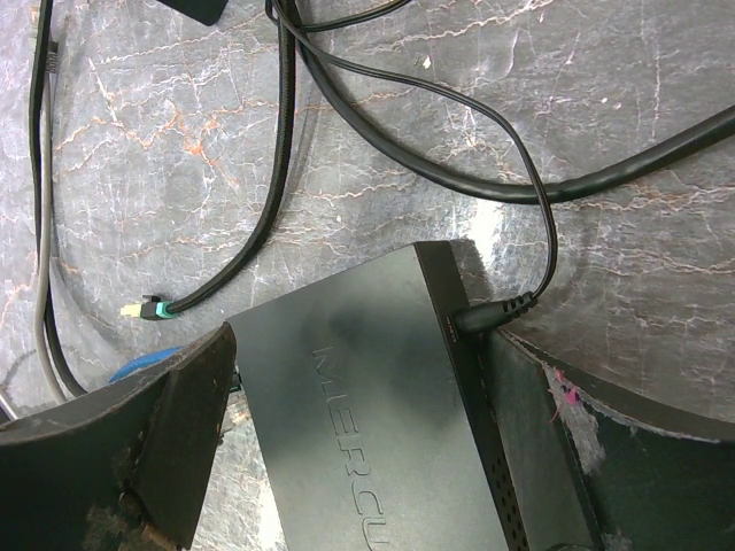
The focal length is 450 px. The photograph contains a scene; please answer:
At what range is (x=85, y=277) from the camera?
0.32 m

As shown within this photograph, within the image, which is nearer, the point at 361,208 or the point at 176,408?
the point at 176,408

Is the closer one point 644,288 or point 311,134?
point 644,288

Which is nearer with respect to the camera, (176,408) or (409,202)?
(176,408)

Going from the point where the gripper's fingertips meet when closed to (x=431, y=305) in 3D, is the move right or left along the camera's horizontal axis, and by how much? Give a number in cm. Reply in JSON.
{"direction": "right", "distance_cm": 2.2}

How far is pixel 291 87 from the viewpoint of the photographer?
0.603 feet

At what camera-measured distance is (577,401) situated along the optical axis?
0.09 m

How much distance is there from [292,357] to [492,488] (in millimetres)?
83

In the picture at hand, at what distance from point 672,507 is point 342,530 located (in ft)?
0.44

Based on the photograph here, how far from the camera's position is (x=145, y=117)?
0.26 m

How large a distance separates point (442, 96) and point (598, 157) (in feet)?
0.18

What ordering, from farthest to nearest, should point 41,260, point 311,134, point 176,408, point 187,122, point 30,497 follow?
point 41,260 → point 187,122 → point 311,134 → point 176,408 → point 30,497

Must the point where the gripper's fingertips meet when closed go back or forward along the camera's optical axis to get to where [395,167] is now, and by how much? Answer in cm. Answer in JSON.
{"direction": "forward", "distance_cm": 2.0}

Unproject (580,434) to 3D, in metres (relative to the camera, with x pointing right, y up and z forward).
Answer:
(0.041, -0.030, 0.084)

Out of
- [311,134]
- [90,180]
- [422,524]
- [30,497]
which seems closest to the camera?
[30,497]

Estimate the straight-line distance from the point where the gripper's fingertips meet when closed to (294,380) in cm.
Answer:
4.0

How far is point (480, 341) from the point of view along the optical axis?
150 millimetres

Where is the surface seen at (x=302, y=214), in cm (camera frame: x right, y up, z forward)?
(-2.8, 2.7, 19.8)

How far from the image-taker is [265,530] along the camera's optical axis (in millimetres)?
230

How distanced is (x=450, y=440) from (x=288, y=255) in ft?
0.36

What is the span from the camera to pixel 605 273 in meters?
0.13

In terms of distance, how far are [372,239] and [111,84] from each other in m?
0.22

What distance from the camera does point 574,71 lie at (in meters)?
0.13

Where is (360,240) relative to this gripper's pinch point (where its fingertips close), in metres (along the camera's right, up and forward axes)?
(0.000, 0.035, 0.032)

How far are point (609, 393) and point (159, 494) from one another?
9.5 centimetres

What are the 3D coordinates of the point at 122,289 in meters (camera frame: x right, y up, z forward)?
(-0.161, -0.009, 0.295)

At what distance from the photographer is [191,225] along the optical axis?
0.805ft
